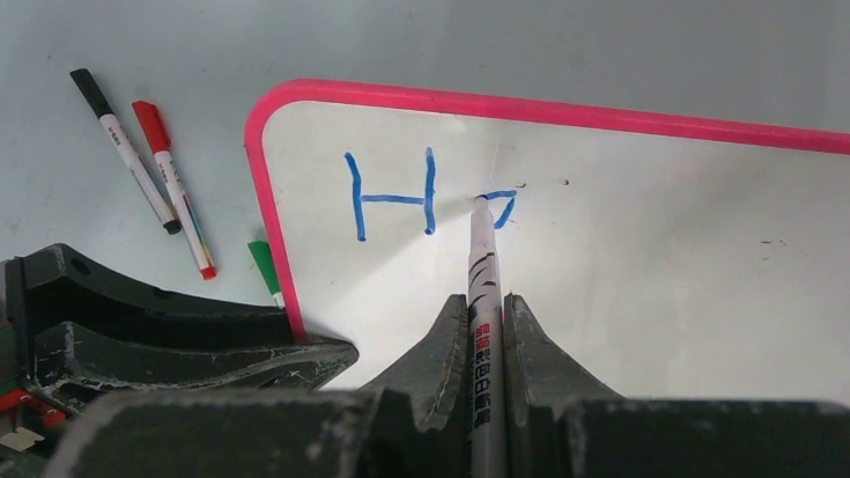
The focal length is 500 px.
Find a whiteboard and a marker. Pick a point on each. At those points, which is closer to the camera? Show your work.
Whiteboard: at (737, 263), depth ≈ 20.6 cm
Marker: at (83, 79), depth ≈ 36.6 cm
Compare the depths: 20.6 < 36.6
Answer: whiteboard
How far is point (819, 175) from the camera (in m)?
0.176
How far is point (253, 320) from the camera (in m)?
0.226
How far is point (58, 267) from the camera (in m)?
0.170
